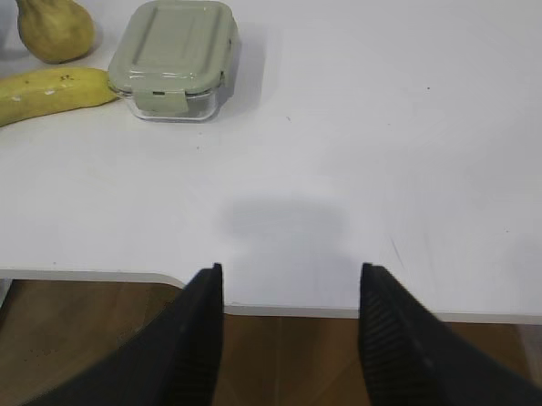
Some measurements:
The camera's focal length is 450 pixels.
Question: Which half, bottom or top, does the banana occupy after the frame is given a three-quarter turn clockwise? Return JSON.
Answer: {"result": "bottom"}

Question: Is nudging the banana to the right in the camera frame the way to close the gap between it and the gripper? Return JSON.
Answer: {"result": "yes"}

